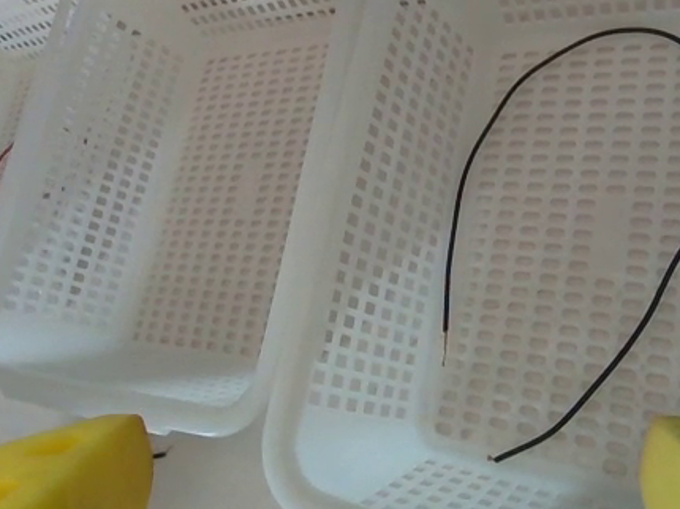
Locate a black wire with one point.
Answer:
(631, 30)

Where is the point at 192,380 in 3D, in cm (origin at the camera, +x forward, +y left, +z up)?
(40.7, 9.3, -8.0)

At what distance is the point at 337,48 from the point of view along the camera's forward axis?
1.168 ft

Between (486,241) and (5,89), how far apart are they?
1.944 feet

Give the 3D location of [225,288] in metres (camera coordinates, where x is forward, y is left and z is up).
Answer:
(0.475, 0.085, -0.025)

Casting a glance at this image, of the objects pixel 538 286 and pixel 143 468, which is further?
pixel 538 286

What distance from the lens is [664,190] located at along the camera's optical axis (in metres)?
0.333

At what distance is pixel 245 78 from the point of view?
0.531 m

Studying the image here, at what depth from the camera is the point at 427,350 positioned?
37.4 cm

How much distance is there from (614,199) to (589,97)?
7.1 cm

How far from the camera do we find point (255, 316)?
1.483 feet

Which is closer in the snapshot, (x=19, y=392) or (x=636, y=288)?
(x=636, y=288)

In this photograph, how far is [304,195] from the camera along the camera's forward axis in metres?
0.336

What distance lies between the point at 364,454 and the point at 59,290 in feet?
0.934

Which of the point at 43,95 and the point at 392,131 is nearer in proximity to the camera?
the point at 392,131

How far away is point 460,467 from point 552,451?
5.1cm

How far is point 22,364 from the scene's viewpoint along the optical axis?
43.6 cm

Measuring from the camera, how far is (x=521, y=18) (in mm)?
394
